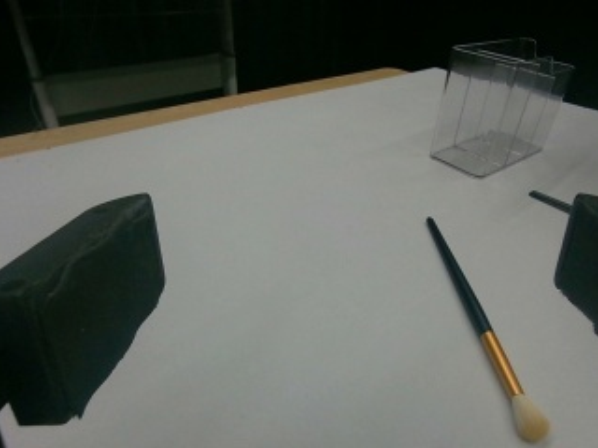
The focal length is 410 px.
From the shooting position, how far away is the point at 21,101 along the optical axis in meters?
1.54

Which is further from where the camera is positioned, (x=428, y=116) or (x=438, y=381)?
(x=428, y=116)

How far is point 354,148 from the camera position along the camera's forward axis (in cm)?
40.0

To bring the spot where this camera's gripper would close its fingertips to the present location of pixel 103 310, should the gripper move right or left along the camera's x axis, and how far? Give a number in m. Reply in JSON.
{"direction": "left", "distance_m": 0.045}

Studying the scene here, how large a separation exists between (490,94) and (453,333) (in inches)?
8.61

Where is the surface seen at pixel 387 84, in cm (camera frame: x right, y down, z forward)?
(13.3, -20.7, 59.6)

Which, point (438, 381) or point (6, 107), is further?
point (6, 107)

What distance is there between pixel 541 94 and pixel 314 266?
0.878 feet

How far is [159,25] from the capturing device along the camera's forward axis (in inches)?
66.70

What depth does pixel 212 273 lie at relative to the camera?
0.24 meters

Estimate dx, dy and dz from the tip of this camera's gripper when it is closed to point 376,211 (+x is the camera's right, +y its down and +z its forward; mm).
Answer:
(46, -5, 197)

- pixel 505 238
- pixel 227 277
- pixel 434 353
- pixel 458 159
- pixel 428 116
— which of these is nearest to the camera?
pixel 434 353

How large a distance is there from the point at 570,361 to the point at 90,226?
22.1 centimetres

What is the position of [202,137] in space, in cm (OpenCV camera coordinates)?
(-9.4, -8.6, 41.0)

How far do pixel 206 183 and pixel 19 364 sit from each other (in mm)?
284

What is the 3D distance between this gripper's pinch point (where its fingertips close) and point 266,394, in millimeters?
111

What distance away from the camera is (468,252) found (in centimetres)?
26.4

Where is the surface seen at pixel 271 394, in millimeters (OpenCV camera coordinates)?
(-12, 75, 179)

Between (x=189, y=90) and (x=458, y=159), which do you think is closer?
(x=458, y=159)

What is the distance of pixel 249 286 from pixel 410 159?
0.728 ft

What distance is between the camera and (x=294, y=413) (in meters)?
0.17

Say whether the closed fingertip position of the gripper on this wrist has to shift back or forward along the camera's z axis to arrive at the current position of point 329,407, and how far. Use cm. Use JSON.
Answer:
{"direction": "forward", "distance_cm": 6.7}

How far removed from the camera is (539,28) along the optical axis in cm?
77.0

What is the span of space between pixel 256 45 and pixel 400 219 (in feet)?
5.85

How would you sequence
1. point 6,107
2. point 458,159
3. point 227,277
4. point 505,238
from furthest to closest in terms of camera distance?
point 6,107, point 458,159, point 505,238, point 227,277

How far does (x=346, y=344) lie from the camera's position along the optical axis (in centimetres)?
20.2

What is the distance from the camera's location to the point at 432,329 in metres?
0.21
